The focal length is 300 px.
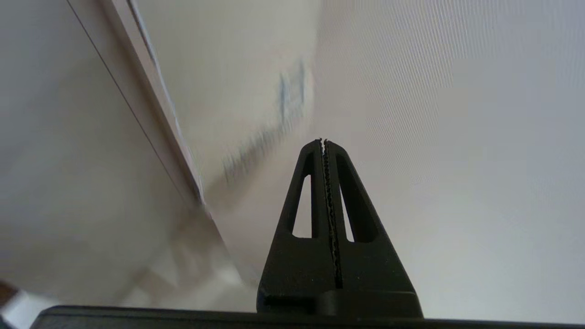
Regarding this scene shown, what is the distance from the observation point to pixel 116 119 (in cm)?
66.2

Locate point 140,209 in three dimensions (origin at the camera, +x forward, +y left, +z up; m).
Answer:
(0.840, 0.426, -0.125)

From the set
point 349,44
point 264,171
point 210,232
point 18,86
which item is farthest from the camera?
point 210,232

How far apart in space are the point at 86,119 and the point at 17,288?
0.389 m

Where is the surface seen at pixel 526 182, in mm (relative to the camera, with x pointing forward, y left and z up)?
(210, -172, -13)

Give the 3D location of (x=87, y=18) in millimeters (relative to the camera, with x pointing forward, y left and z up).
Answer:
(528, 364, 265)

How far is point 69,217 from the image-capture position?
0.654 meters

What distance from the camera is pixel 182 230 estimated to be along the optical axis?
3.420 feet

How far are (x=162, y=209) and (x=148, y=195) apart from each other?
9.2cm

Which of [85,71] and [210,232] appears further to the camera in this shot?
[210,232]

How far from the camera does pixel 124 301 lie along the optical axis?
927 millimetres

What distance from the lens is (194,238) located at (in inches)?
40.54

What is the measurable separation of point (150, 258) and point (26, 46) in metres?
0.708

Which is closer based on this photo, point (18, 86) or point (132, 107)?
point (18, 86)

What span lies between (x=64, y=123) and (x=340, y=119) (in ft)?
1.916

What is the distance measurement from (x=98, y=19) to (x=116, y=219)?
0.484 meters

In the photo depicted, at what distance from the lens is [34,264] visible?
62.7 cm

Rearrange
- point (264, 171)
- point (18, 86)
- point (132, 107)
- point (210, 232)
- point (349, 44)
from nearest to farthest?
1. point (349, 44)
2. point (264, 171)
3. point (18, 86)
4. point (132, 107)
5. point (210, 232)

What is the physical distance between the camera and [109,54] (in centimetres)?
59.5

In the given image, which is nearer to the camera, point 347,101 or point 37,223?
point 347,101

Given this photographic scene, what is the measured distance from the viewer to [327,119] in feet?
0.782

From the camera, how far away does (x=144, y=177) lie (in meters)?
0.808

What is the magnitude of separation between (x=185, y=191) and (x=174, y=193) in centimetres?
5.0
